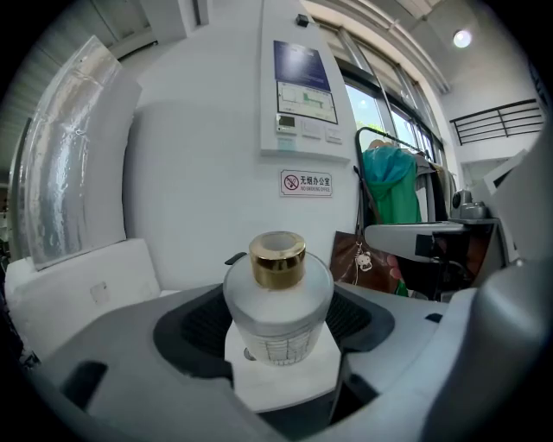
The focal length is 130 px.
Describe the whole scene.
A wide-angle view shows a pale bottle with a gold top close to the camera, with the gripper around it. Behind it is a white wall with a no-smoking sign and a posted panel. Clothes hang on a rack at the right near tall windows, and large silvery and white blocks stand at the left.
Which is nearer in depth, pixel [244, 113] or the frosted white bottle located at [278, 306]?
The frosted white bottle located at [278, 306]
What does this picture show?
A frosted bottle with a shiny gold neck sits between the dark jaws of a gripper, in front of a white wall.
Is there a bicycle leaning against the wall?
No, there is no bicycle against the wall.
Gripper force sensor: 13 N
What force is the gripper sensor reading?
The gripper force sensor reads 13 N.
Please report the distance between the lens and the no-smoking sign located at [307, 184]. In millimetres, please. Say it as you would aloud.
Five hundred forty millimetres
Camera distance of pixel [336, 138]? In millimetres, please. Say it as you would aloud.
Five hundred three millimetres
